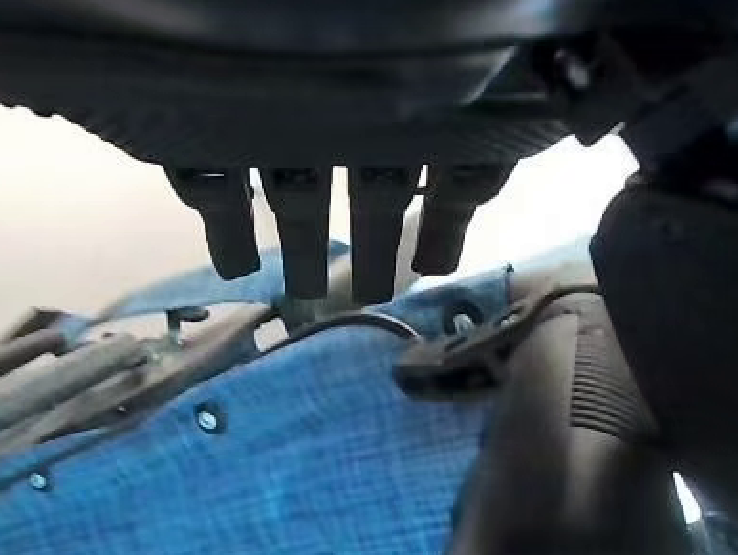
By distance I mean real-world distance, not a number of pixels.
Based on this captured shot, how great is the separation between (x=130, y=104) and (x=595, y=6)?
46mm

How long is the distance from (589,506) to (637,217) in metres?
0.030

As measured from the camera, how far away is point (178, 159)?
0.271 feet

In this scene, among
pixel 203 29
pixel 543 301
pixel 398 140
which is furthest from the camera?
pixel 543 301

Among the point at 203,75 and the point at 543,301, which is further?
the point at 543,301

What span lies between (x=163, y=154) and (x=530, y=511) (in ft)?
0.209

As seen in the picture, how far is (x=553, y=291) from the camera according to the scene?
0.120 m

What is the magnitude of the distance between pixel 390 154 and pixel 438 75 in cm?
2.3

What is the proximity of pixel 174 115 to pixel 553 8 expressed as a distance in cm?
4.0

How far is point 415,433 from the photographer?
0.510 feet

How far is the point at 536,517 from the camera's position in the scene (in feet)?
0.193

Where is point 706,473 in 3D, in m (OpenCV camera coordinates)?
(0.037, 0.022, 0.063)

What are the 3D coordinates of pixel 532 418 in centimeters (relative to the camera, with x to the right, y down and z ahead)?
(2.2, 1.9, 7.6)

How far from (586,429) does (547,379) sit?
0.049ft

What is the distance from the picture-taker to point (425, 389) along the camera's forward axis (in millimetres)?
135

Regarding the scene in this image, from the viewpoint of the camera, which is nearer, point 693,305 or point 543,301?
point 693,305

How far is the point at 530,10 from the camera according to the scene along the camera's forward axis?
53 millimetres

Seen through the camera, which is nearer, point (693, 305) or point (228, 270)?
point (693, 305)

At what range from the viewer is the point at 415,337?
148 mm

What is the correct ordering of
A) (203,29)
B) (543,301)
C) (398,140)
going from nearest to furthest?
(203,29)
(398,140)
(543,301)

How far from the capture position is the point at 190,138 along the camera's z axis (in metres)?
0.075

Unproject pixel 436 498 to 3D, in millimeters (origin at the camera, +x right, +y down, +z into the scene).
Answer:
(19, 62, 158)

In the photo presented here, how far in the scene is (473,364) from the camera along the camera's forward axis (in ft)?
0.420
